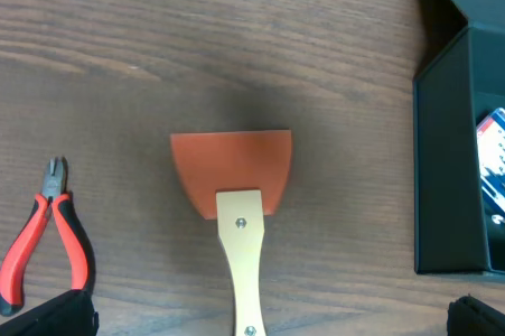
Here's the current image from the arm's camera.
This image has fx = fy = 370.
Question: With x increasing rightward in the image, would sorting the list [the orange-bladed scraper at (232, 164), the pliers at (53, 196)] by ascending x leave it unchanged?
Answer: no

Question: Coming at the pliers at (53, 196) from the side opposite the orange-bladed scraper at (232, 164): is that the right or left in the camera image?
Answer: left

